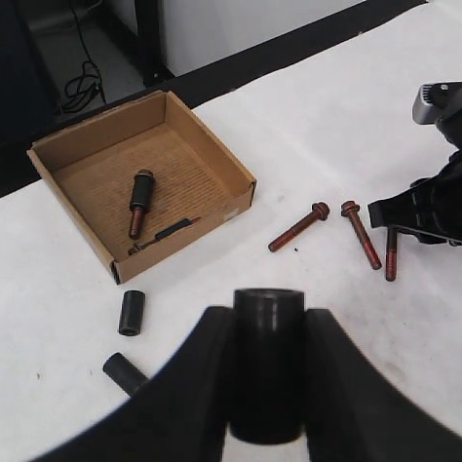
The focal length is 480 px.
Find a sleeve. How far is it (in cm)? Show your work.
Pixel: (265, 375)
Opposite edges: (265, 445), (270, 289)
Apparent size = sqrt((270 - 265)**2 + (445 - 289)**2) = 156 px
Actual size ~ 3.3 cm
Distance from the camera = focal length * actual size / apparent size = 480 * 3.3 / 156 = 10.2 cm
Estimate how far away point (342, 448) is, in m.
0.071
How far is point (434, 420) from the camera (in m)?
0.072
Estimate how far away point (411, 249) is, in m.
0.473
